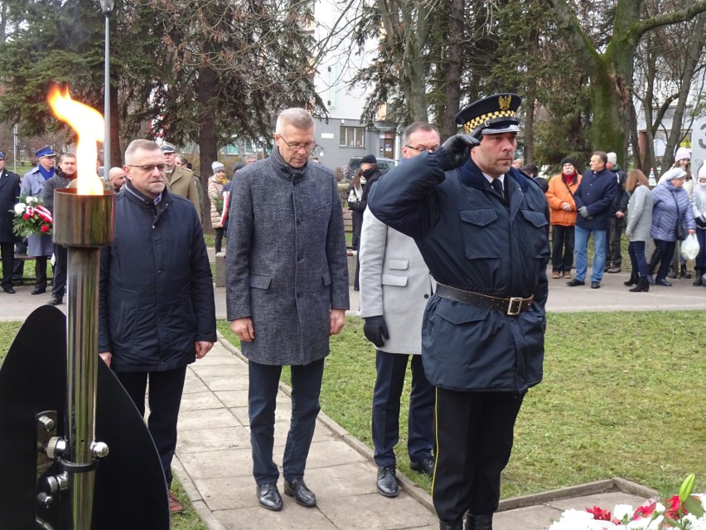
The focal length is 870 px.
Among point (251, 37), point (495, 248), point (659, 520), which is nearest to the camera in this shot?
point (659, 520)

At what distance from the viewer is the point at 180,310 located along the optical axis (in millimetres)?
4438

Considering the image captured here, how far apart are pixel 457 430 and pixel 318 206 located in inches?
60.6

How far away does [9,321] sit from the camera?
34.0 ft

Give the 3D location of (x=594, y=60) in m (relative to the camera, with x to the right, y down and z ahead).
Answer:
(4.85, -4.11, 17.55)

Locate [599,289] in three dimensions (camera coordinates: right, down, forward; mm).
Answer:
(3908, 394, 13867)

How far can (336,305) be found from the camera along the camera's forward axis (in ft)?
16.0

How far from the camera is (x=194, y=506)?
4680 millimetres

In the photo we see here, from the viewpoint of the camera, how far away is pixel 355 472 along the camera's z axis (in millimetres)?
5332

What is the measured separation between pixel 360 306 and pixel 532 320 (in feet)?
4.88

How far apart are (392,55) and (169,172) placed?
10.2 metres

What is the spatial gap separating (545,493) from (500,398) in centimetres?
125

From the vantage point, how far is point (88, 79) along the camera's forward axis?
2294 cm

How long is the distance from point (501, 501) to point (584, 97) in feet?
64.9

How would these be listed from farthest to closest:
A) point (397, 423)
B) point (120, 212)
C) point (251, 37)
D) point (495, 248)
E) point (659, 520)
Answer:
1. point (251, 37)
2. point (397, 423)
3. point (120, 212)
4. point (495, 248)
5. point (659, 520)

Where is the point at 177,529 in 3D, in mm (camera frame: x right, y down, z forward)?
(-885, 1335, 4418)

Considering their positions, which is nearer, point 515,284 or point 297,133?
point 515,284

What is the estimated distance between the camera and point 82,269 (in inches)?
54.5

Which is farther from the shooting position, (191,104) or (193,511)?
(191,104)

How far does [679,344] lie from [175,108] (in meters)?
17.4

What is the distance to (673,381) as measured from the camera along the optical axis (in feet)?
26.0

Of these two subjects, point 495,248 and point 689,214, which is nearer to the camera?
point 495,248

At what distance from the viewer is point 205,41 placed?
73.1 ft
